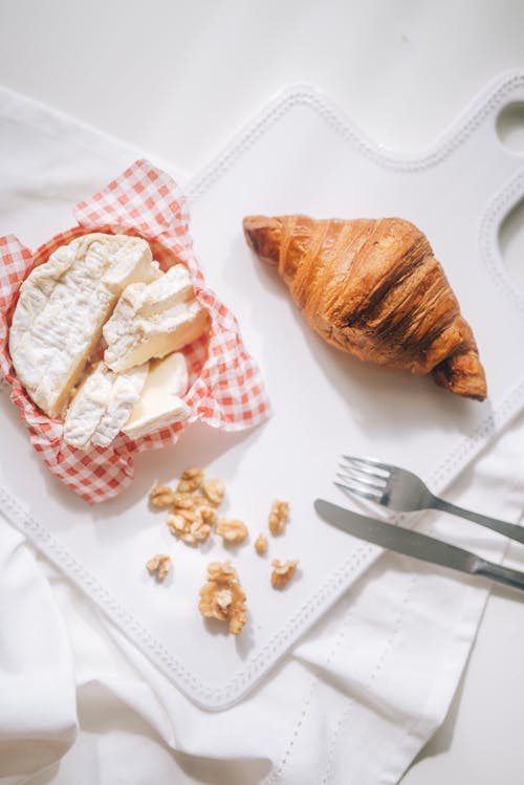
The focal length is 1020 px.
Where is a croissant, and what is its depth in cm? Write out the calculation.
Position in the image: (373, 295)
Opposite edges: (247, 217), (484, 376)
Apparent size = √((484 − 247)² + (376 − 217)²) = 285 px
Real size ≈ 14.4 cm
Depth = focal length × real size / apparent size = 1020 × 14.4 / 285 = 51.5 cm
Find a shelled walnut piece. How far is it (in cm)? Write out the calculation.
Position in the image: (223, 596)
Opposite edges: (214, 562), (234, 634)
Apparent size = √((234 − 214)² + (634 − 562)²) = 75 px
Real size ≈ 3.9 cm
Depth = focal length × real size / apparent size = 1020 × 3.9 / 75 = 53.0 cm
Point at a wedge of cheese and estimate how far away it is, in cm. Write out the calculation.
Position in the image: (70, 310)
Opposite edges: (26, 388), (118, 235)
Apparent size = √((118 − 26)² + (388 − 235)²) = 179 px
Real size ≈ 8.9 cm
Depth = focal length × real size / apparent size = 1020 × 8.9 / 179 = 50.7 cm
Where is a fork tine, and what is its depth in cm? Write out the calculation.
Position in the image: (358, 493)
Opposite edges: (334, 483), (379, 499)
Apparent size = √((379 − 334)² + (499 − 483)²) = 48 px
Real size ≈ 2.5 cm
Depth = focal length × real size / apparent size = 1020 × 2.5 / 48 = 53.1 cm
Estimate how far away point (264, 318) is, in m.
0.553
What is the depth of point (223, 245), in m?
0.556
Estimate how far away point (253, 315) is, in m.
0.552
